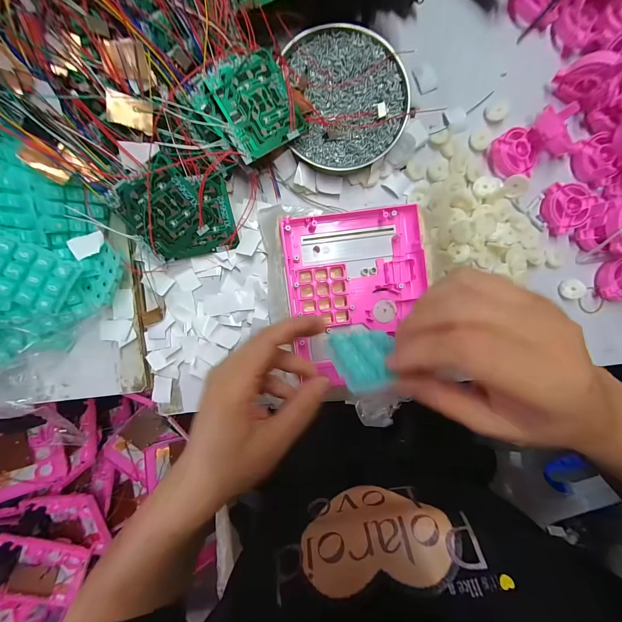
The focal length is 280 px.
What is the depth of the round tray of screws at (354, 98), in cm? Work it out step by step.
Endpoints: (344, 23), (344, 173)
Actual size ≈ 15.1 cm
Apparent size = 173 - 23 = 150 px
Distance = focal length · actual size / apparent size = 280 · 15.1 / 150 = 28.2 cm
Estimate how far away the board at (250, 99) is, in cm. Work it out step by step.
Endpoints: (228, 58), (272, 151)
Actual size ≈ 9.1 cm
Apparent size = √((272 - 228)² + (151 - 58)²) = 103 px
Distance = focal length · actual size / apparent size = 280 · 9.1 / 103 = 24.7 cm
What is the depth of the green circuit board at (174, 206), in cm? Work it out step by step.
Endpoints: (113, 203), (230, 203)
Actual size ≈ 11.1 cm
Apparent size = 230 - 113 = 117 px
Distance = focal length · actual size / apparent size = 280 · 11.1 / 117 = 26.6 cm
